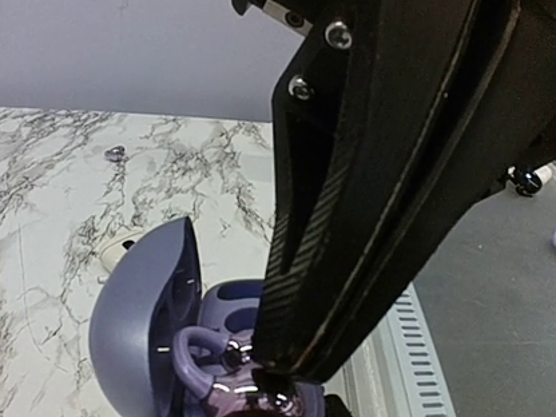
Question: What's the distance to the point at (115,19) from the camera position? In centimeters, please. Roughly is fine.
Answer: It's roughly 68 cm from the lens.

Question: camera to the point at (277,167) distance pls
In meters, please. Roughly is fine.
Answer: Maybe 0.10 m.

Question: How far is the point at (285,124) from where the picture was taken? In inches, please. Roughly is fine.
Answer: Its depth is about 4 in.

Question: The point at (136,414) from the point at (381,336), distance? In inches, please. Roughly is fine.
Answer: Estimated: 13 in.

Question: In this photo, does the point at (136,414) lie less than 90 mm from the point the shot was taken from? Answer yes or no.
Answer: yes

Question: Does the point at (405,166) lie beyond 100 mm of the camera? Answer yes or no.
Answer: no

